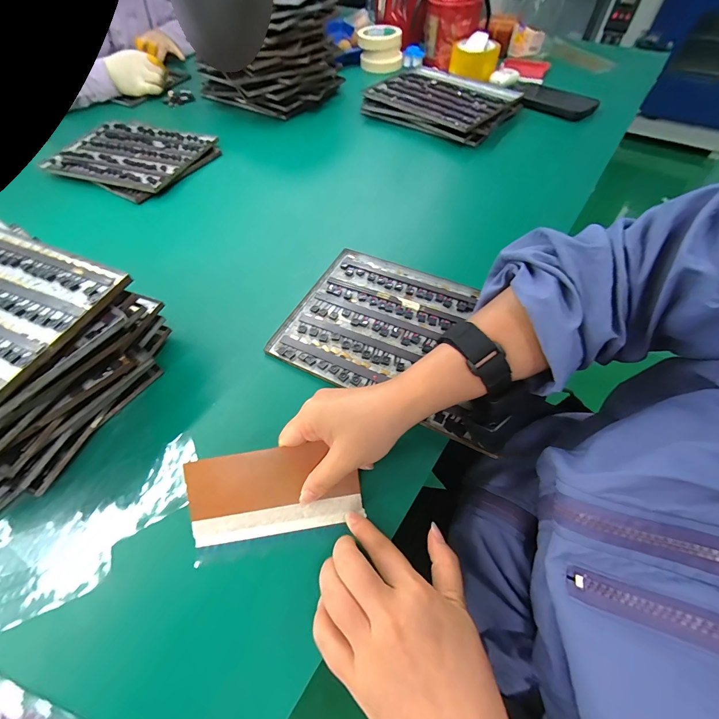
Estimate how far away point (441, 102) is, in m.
0.61
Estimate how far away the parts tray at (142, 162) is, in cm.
56.9
